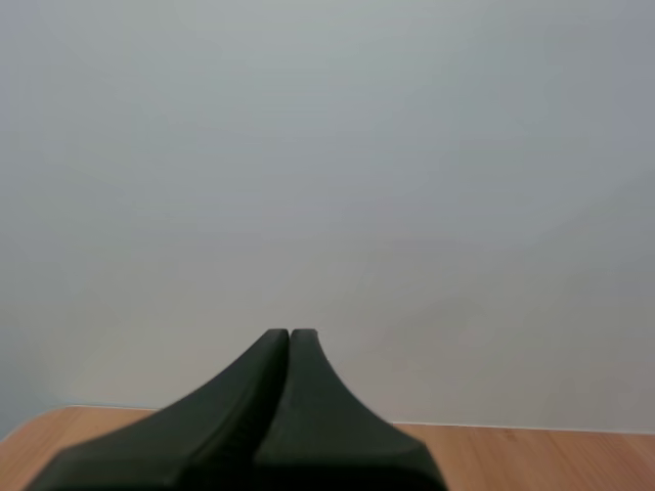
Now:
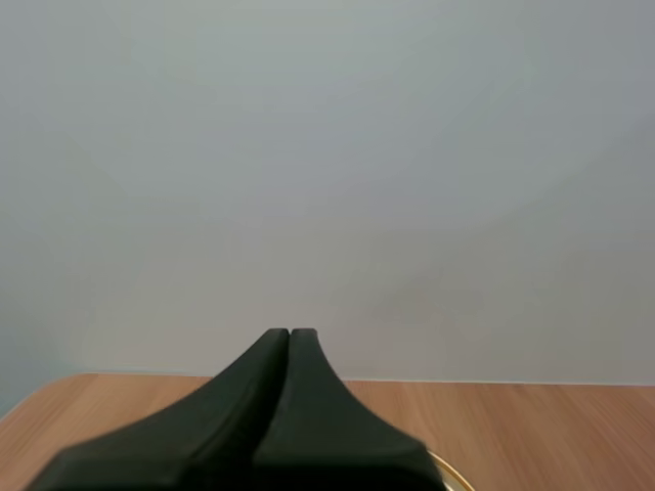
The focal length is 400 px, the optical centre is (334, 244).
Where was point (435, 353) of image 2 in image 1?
[426, 396]
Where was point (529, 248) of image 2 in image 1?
[521, 297]
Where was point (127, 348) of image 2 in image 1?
[117, 381]
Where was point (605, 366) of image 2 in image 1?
[593, 413]
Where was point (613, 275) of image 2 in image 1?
[603, 325]
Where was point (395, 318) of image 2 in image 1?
[387, 361]
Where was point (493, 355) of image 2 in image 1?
[483, 399]
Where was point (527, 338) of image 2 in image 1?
[517, 383]
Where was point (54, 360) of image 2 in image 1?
[42, 391]
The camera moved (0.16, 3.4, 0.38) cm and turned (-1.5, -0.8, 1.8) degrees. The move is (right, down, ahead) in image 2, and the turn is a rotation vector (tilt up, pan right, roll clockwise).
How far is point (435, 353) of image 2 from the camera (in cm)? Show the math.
Match in image 1: (426, 396)
Lens distortion: small
With the camera's turn undone = (426, 396) rotated by (1.5, 0.8, -1.8) degrees = (436, 382)
Disparity in y = 382 − 353 = 29 px
Pixels from centre = 382 − 244 = 138 px
Depth = (focal length × move down − pixels from centre × move ahead) / disparity = (400 × 3.4 − 138 × 0.38) / 29 = (1360 − 52.44) / 29 = 1307.56 / 29 = 45.1 cm
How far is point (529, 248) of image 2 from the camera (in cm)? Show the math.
Match in image 1: (521, 297)
Lens distortion: small
With the camera's turn undone = (521, 297) rotated by (1.5, 0.8, -1.8) degrees = (529, 281)
Disparity in y = 281 − 248 = 33 px
Pixels from centre = 281 − 244 = 37 px
Depth = (focal length × move down − pixels from centre × move ahead) / disparity = (400 × 3.4 − 37 × 0.38) / 33 = (1360 − 14.06) / 33 = 1345.94 / 33 = 40.8 cm
